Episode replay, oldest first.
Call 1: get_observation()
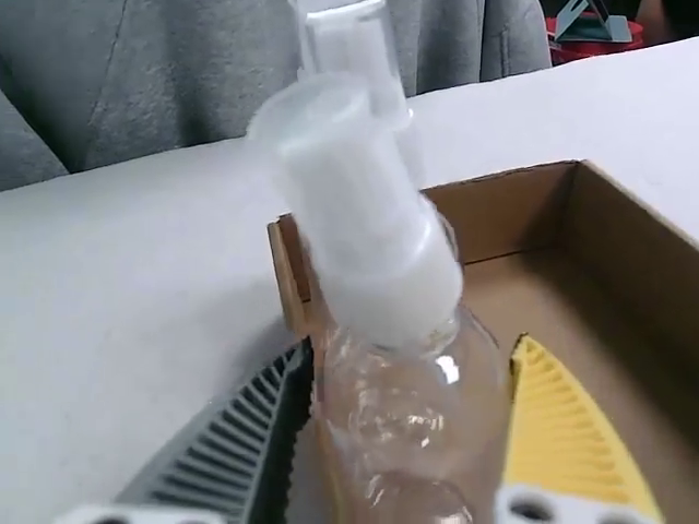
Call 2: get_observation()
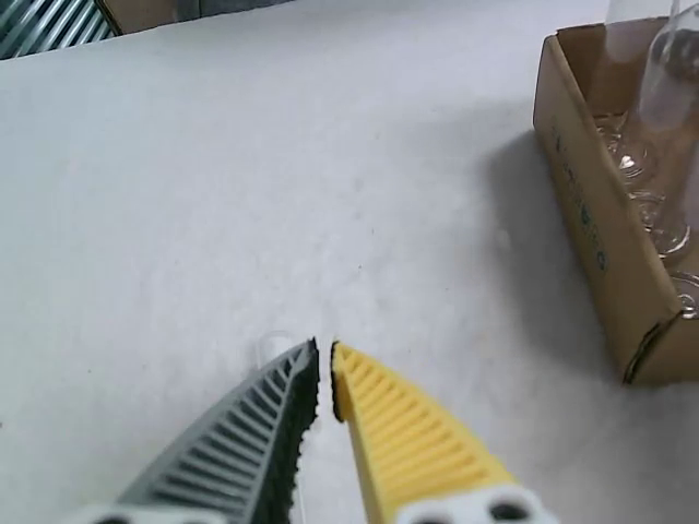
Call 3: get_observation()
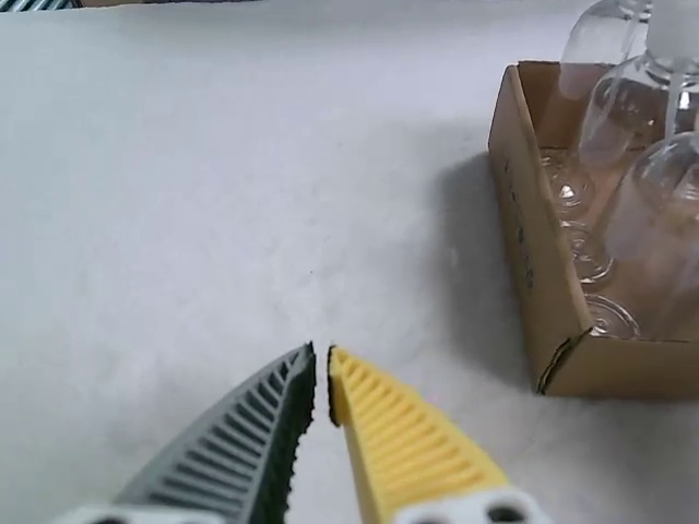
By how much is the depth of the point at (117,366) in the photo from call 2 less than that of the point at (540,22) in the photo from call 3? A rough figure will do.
15 centimeters
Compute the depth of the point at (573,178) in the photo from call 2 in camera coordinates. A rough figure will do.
20 centimeters
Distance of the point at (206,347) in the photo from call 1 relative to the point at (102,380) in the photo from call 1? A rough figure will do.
5 centimeters
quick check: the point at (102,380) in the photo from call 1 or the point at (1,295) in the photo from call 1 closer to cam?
The point at (102,380) in the photo from call 1
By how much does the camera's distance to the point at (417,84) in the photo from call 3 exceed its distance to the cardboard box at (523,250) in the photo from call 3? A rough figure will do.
11 centimeters
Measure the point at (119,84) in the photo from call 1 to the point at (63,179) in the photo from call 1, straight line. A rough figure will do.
8 centimeters
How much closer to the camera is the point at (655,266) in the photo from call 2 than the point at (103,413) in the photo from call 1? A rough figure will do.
6 centimeters
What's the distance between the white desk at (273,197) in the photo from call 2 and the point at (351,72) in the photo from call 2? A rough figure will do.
11 centimeters
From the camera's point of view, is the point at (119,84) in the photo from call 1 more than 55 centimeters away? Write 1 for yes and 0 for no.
0
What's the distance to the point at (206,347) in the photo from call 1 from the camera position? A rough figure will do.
23 centimeters
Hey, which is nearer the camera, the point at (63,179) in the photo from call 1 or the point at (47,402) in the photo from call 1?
The point at (47,402) in the photo from call 1
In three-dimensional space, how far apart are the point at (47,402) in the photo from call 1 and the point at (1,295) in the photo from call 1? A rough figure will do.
9 centimeters
